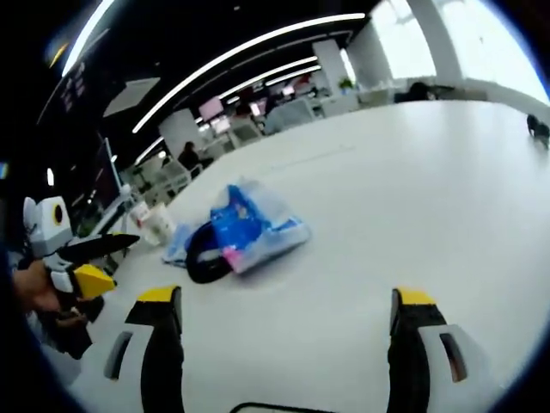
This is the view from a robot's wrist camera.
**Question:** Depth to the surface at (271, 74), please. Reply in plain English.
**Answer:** Maybe 457 centimetres.

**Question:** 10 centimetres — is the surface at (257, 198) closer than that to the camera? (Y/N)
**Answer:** N

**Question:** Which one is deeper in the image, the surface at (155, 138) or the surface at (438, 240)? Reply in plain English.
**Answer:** The surface at (155, 138), by depth.

